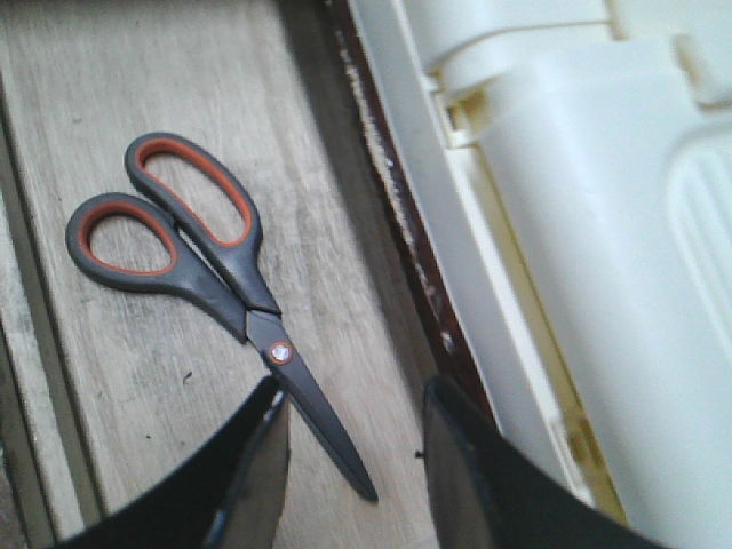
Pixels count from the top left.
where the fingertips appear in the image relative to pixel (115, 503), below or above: above
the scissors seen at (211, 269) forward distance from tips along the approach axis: 14.1 cm
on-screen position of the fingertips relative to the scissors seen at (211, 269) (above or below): below
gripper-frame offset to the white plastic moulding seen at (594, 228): 6.7 cm to the right; 2.2 cm up; 6.1 cm forward
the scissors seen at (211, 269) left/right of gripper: left
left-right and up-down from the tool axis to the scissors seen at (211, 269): 7.1 cm to the left; 2.2 cm down
